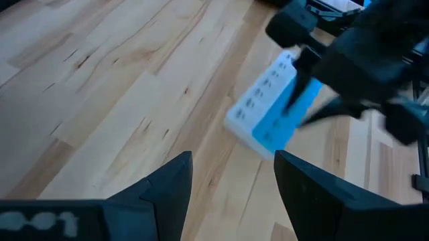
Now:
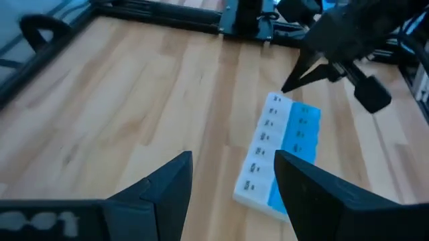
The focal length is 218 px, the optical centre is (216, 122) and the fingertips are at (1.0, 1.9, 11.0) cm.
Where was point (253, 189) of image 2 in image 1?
[243, 119]
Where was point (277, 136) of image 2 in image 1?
[270, 95]
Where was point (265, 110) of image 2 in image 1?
[268, 71]
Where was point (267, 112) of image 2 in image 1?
[269, 74]
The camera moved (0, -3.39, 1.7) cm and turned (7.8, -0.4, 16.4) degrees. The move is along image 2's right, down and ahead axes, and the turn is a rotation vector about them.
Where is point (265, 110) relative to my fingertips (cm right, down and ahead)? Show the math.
Same point in image 1: (268, 71)
Lens distortion: small
With the camera's turn undone = (268, 71) rotated by (-7.8, 0.4, -16.4) degrees = (256, 89)
Disparity in y = 89 - 110 = -21 px
Pixels from centre = 89 - 122 = -33 px
Depth = (focal length · move down - pixels from centre · move ahead) / disparity = (218 · (-3.39) - (-33) · 1.7) / (-21) = (-739.02 - (-56.1)) / (-21) = -682.92 / (-21) = 32.5 cm
Right of the camera = (x - centre x) · depth / focal length = (265 - 216) · 32.5 / 218 = 7.3 cm
Down from the camera = (y - centre y) · depth / focal length = (110 - 122) · 32.5 / 218 = -1.8 cm
From the fingertips = (right, down, depth) - fingertips = (7.3, -1.8, 32.5) - (1.0, 1.9, 11.0) = (6.3, -3.7, 21.5) cm
Between the fingers? no
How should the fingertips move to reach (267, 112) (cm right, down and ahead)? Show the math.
Same point in image 1: (269, 74)
Lens distortion: small
With the camera's turn undone = (269, 74) rotated by (-7.8, 0.4, -16.4) degrees = (258, 91)
Disparity in y = 91 - 112 = -21 px
Pixels from centre = 91 - 122 = -31 px
Depth = (focal length · move down - pixels from centre · move ahead) / disparity = (218 · (-3.39) - (-31) · 1.7) / (-21) = (-739.02 - (-52.7)) / (-21) = -686.32 / (-21) = 32.7 cm
Right of the camera = (x - centre x) · depth / focal length = (267 - 216) · 32.7 / 218 = 7.7 cm
Down from the camera = (y - centre y) · depth / focal length = (112 - 122) · 32.7 / 218 = -1.5 cm
From the fingertips = (right, down, depth) - fingertips = (7.7, -1.5, 32.7) - (1.0, 1.9, 11.0) = (6.7, -3.4, 21.7) cm
Between the fingers? no
